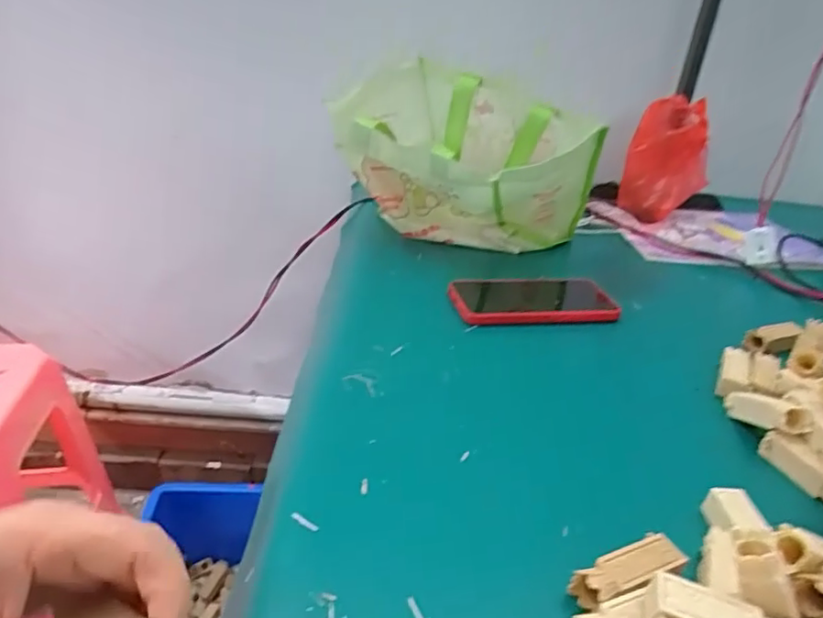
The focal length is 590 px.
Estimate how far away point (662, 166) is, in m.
0.842
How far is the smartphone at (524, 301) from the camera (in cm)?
60.3
